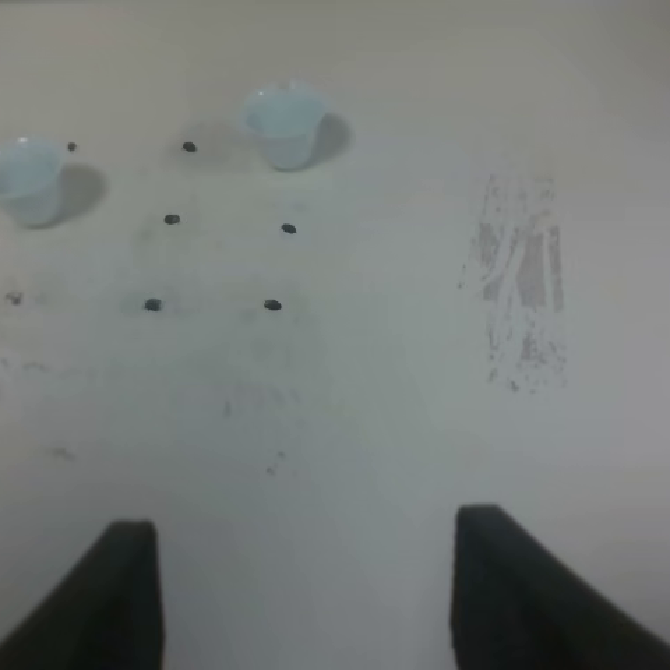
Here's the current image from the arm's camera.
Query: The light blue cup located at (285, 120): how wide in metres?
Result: Side to side, the width of the light blue cup located at (285, 120) is about 0.052 m.
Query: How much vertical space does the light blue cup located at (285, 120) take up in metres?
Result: In this pose, the height of the light blue cup located at (285, 120) is 0.042 m.
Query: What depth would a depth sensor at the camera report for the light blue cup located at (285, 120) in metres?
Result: As far as I can tell, the light blue cup located at (285, 120) is 0.551 m from the camera.
